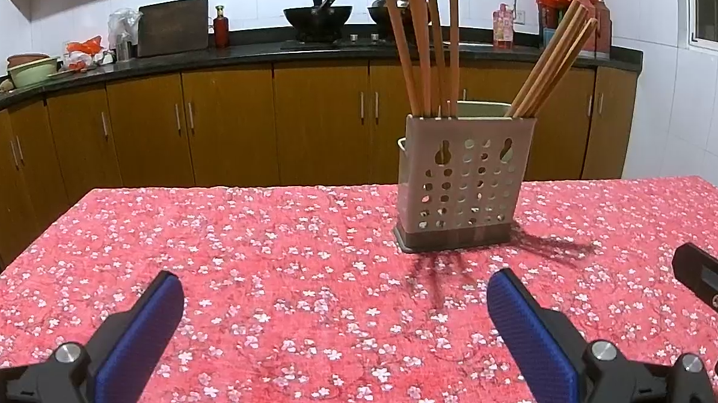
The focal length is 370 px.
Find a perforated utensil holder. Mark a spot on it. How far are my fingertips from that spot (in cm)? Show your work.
Where the fingertips would meet: pixel (335, 268), depth ≈ 13.1 cm
Perforated utensil holder: pixel (459, 169), depth ≈ 34.1 cm
Forward = object depth - fingertip depth = 34.1 - 13.1 = 21.0 cm
Right of the fingertips ≈ 11.8 cm
Down from the fingertips ≈ -3.8 cm
Straight-line distance = sqrt(forward^2 + right^2 + down^2) = sqrt(21.0^2 + 11.8^2 + (-3.8)^2) = 24.4 cm
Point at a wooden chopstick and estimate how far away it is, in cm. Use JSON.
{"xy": [396, 31], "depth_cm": 26.2}
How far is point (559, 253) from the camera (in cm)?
35.1
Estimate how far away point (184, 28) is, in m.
1.77
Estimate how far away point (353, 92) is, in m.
1.46
